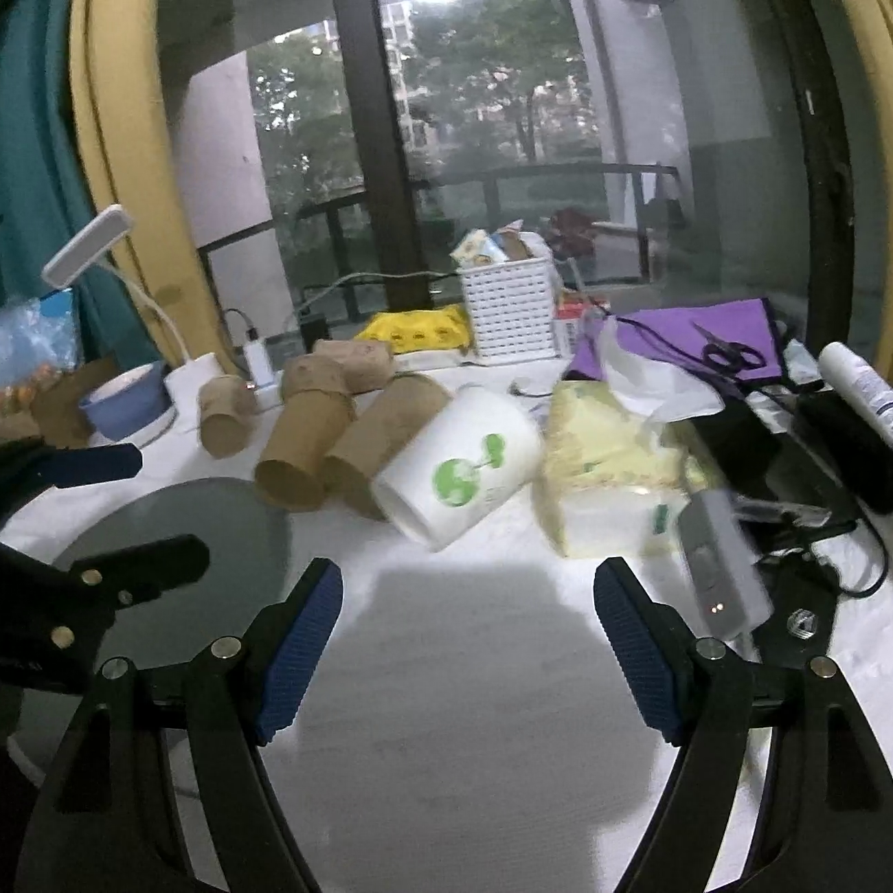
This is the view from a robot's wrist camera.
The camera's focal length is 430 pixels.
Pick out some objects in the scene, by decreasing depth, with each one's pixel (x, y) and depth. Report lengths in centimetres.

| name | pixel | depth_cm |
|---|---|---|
| white paper cup | [184, 384] | 51.2 |
| yellow tissue pack | [447, 327] | 48.0 |
| blue bowl | [137, 397] | 46.2 |
| brown paper cup | [367, 365] | 45.1 |
| white plastic basket | [510, 306] | 44.4 |
| brown paper cup | [227, 407] | 40.1 |
| brown paper cup | [311, 372] | 39.1 |
| purple folder | [750, 321] | 34.1 |
| black scissors | [726, 358] | 31.7 |
| brown paper cup | [407, 403] | 27.9 |
| brown paper cup | [287, 472] | 27.8 |
| white paper cup | [483, 446] | 22.7 |
| yellow tissue pack | [608, 483] | 18.8 |
| gray power strip | [731, 596] | 12.2 |

